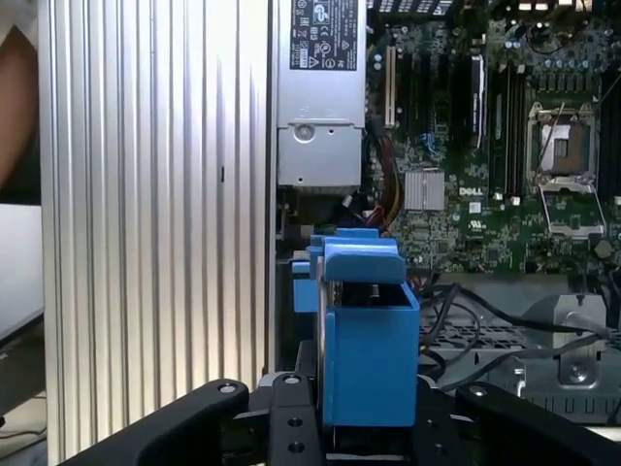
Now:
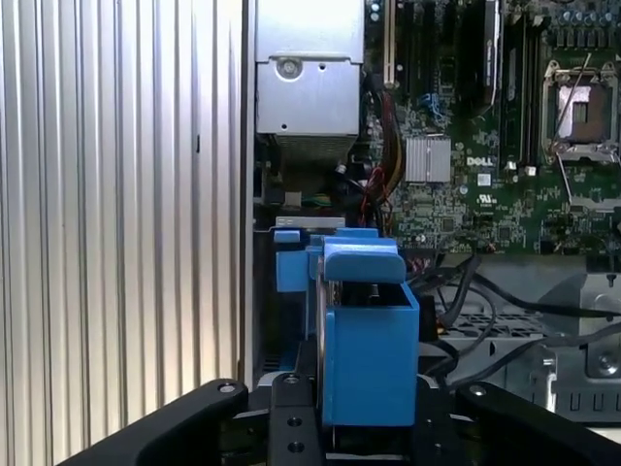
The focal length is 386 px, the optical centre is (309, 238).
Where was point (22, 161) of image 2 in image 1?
[72, 191]
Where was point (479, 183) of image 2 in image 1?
[471, 211]
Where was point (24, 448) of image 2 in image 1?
[74, 438]
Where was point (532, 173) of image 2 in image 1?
[516, 202]
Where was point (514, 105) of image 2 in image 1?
[500, 143]
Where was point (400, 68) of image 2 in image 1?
[399, 111]
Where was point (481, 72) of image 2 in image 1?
[468, 120]
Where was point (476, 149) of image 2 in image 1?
[468, 180]
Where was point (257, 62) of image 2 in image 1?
[278, 127]
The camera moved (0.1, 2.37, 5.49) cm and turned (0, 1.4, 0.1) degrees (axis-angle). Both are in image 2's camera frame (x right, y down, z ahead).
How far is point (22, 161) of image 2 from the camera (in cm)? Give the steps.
In image 1: (72, 191)
Lens distortion: small
With the camera's turn undone = (72, 191) rotated by (0, -1.4, -0.1) degrees = (59, 191)
Shift in x = 59 − 22 = 37 px
Pixels from centre = 59 − 309 = -250 px
Depth = (focal length × move right − pixels from centre × move ahead) / shift = (386 × 0.1 − (-250) × 5.49) / 37 = (38.6 − (-1372.5)) / 37 = 1411.1 / 37 = 38.1 cm
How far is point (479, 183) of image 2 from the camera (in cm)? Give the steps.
In image 1: (471, 211)
Lens distortion: small
With the camera's turn undone = (471, 211) rotated by (0, -1.4, -0.1) degrees = (460, 211)
Shift in y = 211 − 183 = 28 px
Pixels from centre = 211 − 238 = -27 px
Depth = (focal length × move down − pixels from centre × move ahead) / shift = (386 × 2.37 − (-27) × 5.49) / 28 = (914.82 − (-148.23)) / 28 = 1063.05 / 28 = 38.0 cm
